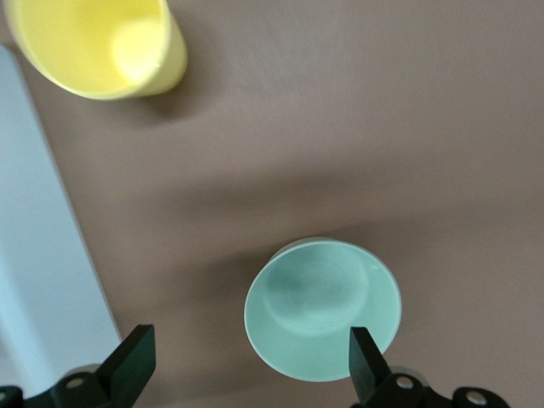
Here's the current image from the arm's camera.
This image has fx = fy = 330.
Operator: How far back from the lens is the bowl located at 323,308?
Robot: ~0.303 metres
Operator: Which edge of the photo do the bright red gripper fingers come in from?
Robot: The gripper fingers are black, not red, and they come in from the bottom edge.
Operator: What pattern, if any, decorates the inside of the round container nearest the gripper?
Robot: It has no pattern; the inside is plain and smooth.
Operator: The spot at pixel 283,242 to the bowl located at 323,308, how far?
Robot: ~0.075 metres
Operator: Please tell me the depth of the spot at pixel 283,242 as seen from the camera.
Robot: ~0.286 metres
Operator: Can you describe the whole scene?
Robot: A mint-green, round, open container sits on a brownish surface near two black gripper fingers, and a yellow cup-like container is partly cut off at the top left. A flat, pale blue object runs along the left edge. Soft shadows fall across the surface.
